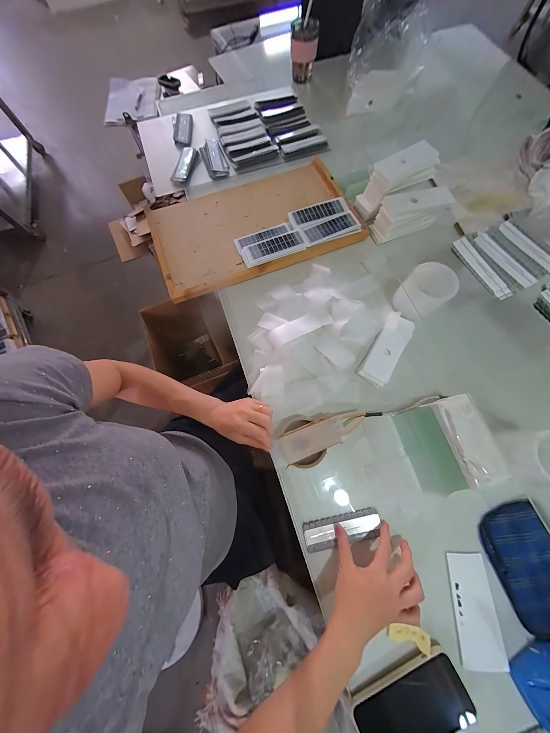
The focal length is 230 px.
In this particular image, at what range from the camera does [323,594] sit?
1.232 ft

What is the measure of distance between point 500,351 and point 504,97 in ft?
3.132

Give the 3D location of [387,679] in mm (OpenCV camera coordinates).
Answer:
(164, 457, 339)

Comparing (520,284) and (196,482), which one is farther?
(520,284)

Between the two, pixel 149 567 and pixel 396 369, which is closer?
pixel 149 567

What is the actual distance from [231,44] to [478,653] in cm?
226.9

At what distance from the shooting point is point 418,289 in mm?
471

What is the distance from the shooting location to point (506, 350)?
1.731ft

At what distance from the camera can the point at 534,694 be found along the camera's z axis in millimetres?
317

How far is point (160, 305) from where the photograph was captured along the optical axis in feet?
2.500

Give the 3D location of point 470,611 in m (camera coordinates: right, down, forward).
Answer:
(0.306, 0.385, 0.364)

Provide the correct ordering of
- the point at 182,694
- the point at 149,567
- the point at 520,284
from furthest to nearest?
1. the point at 182,694
2. the point at 520,284
3. the point at 149,567

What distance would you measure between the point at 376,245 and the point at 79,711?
79.5cm

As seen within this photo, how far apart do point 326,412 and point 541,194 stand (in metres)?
0.776

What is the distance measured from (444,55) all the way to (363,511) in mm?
1445

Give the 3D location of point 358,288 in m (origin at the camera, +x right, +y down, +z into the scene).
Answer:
(0.195, -0.181, 0.541)

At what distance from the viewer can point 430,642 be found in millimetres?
349

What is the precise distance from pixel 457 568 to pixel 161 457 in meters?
0.500

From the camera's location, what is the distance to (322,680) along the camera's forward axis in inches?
11.38

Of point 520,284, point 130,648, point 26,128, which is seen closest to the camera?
point 130,648

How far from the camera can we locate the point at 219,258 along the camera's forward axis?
569 millimetres

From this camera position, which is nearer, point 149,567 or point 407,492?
point 149,567

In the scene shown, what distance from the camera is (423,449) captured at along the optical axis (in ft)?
1.380
